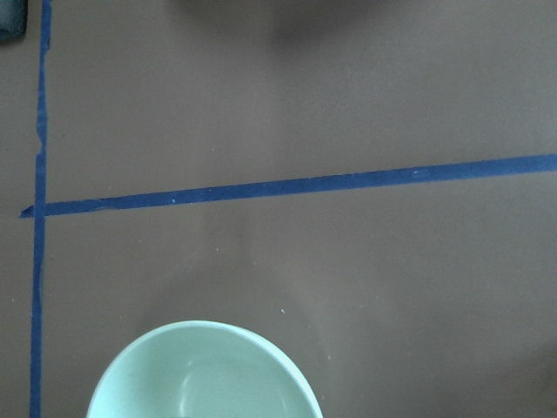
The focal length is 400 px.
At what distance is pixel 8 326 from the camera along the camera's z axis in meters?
0.302

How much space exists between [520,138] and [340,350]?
0.168m

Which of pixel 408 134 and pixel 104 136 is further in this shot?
pixel 104 136

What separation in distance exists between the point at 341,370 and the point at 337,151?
0.138 meters

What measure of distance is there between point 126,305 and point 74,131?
139 millimetres

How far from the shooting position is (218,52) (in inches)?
11.41

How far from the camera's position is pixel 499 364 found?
22.9 centimetres

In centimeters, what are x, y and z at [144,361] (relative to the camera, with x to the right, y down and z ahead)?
(-8.2, 9.4, 24.4)

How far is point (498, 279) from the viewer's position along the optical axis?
9.24 inches

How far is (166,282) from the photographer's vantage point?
27.9 centimetres

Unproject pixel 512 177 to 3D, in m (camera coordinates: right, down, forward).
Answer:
(0.138, -0.018, 0.239)

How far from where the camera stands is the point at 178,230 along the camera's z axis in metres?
0.281

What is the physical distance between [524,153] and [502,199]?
30mm

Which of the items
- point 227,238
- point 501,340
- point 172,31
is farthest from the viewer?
point 172,31

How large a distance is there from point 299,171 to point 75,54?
0.206m

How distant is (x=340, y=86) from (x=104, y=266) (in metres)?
0.208

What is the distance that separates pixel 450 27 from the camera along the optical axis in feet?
0.842

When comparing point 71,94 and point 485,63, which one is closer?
point 485,63

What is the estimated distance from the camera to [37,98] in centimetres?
32.0

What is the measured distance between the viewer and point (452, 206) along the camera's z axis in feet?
0.801

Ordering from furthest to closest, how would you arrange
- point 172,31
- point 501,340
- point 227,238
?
point 172,31 > point 227,238 > point 501,340

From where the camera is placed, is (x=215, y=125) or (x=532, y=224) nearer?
(x=532, y=224)

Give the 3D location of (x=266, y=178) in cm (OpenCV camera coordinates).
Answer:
(-0.9, -2.0, 27.2)
